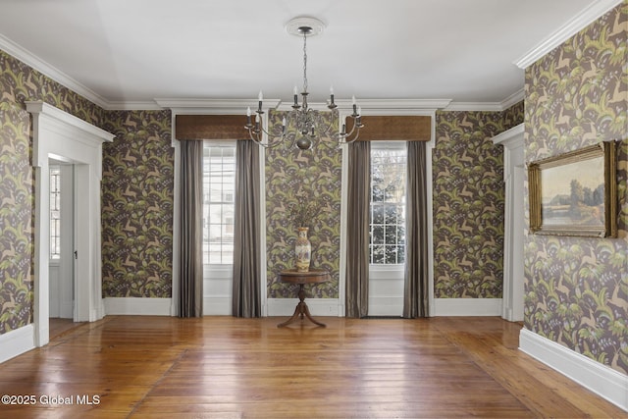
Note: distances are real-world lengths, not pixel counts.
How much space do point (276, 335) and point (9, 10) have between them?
3954 millimetres

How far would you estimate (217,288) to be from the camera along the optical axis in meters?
6.39

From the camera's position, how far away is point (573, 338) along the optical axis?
3.77 m

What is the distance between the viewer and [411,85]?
5.62 metres

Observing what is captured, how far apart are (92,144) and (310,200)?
116 inches

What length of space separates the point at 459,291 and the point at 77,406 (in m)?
4.89

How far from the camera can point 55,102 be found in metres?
5.16

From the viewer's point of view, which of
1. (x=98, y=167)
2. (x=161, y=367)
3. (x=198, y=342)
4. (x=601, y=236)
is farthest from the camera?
(x=98, y=167)

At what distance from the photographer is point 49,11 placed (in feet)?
11.9

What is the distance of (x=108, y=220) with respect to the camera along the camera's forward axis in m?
6.36

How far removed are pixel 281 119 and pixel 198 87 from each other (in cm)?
124

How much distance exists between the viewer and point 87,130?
5.55 metres

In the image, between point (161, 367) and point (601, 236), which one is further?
point (161, 367)

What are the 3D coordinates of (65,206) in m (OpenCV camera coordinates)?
(-3.28, -0.04, 6.02)

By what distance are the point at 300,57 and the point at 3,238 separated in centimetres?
332

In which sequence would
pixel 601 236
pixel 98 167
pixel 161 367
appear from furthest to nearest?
pixel 98 167
pixel 161 367
pixel 601 236

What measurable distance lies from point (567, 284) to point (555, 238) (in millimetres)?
420

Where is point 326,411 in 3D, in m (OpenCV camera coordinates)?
(0.08, 1.38, 3.12)

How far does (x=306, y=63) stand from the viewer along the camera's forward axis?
4.79 meters

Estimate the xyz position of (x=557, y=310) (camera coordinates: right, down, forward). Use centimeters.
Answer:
(214, 89, 400)

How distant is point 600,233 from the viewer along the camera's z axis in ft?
11.1

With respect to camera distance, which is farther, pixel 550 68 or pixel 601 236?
pixel 550 68

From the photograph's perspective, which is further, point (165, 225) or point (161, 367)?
point (165, 225)
